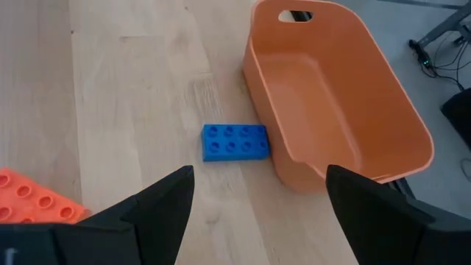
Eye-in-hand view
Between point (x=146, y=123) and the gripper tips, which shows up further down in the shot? The gripper tips
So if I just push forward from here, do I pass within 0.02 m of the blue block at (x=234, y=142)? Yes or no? No
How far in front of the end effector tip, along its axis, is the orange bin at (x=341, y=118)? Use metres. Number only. 0.195
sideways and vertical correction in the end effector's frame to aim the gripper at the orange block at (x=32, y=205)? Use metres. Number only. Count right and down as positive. [-0.150, 0.046]
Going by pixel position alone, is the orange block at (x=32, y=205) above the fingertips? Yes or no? No
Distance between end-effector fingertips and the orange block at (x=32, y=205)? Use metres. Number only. 0.161
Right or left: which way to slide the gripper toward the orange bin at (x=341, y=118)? right
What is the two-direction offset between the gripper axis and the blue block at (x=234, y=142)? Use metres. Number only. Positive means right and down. [-0.013, 0.031]
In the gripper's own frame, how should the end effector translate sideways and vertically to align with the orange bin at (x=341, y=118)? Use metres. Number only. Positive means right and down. [0.122, 0.032]
